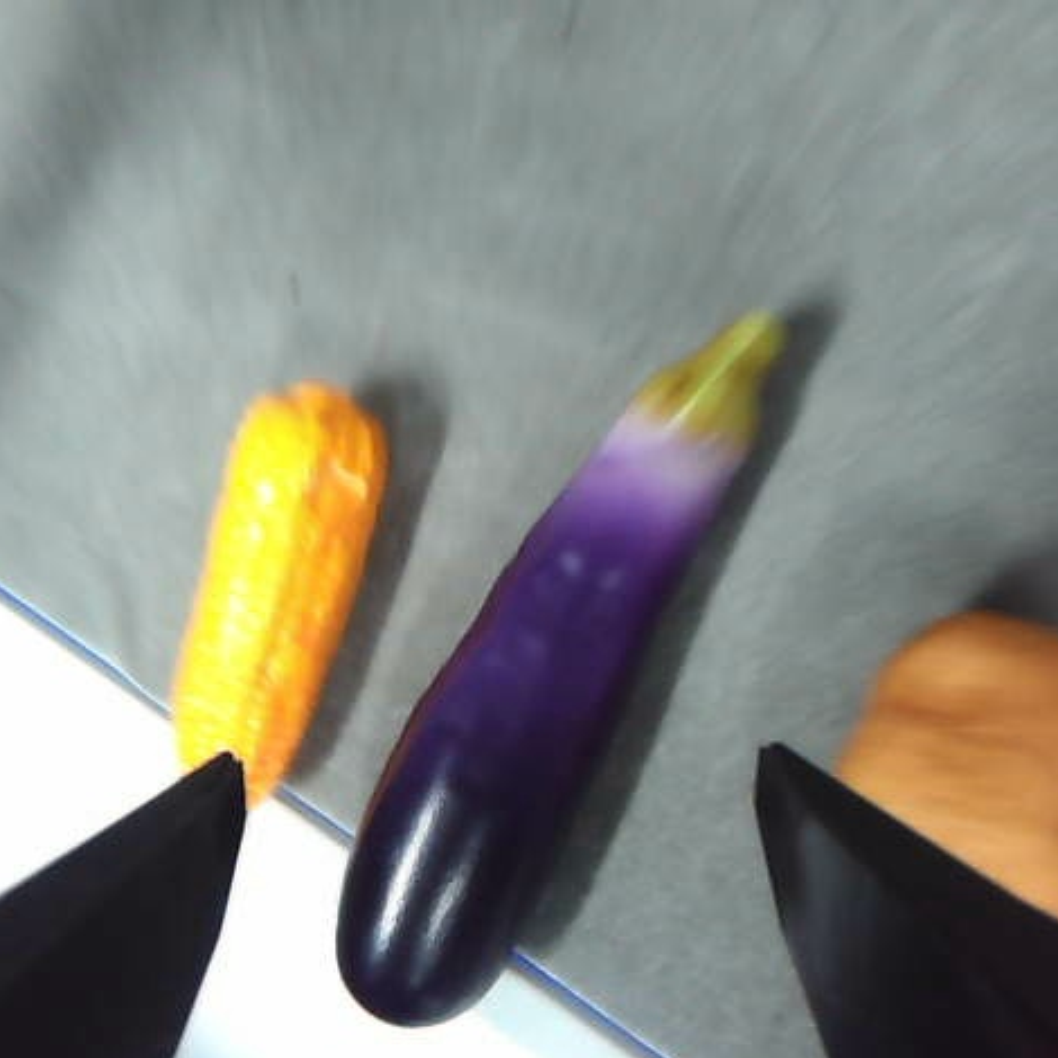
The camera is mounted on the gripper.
Tell me if the eggplant would slide into a 0.024m opening without touching the sides. Answer yes or no. no
What does the eggplant measure lengthwise in meters? Tell me briefly. Around 0.178m, longest side.
